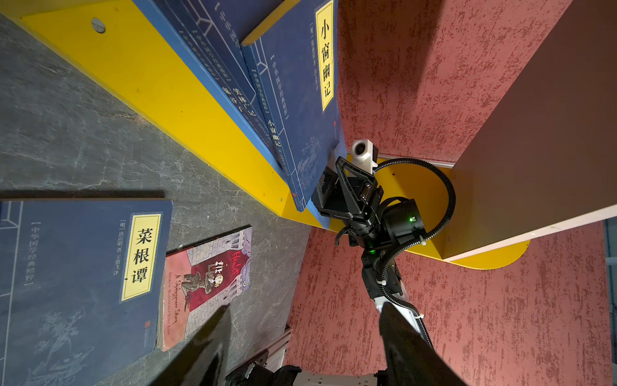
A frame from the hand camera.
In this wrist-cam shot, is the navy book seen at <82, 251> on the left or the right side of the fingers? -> left
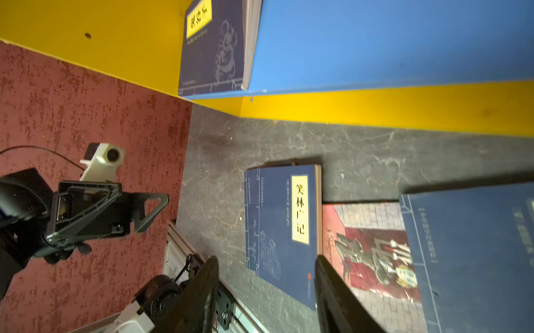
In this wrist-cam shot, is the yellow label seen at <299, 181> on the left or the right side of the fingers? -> right
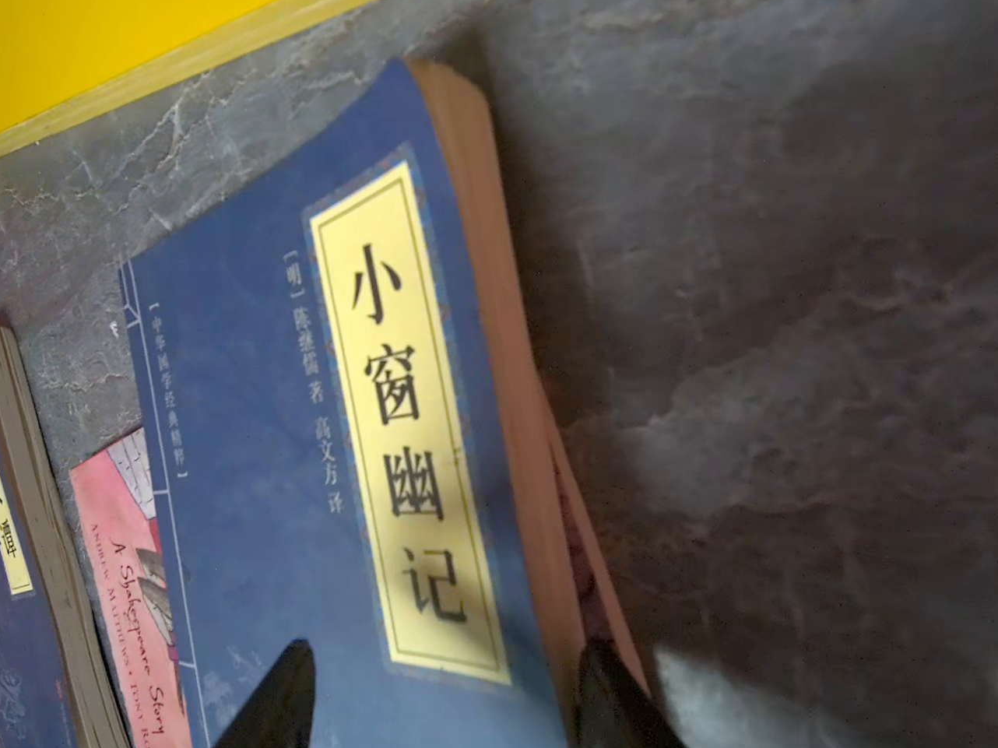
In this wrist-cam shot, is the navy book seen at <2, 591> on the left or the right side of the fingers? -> left
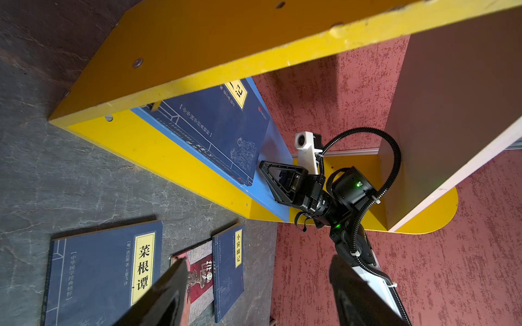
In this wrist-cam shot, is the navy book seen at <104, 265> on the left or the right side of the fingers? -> left
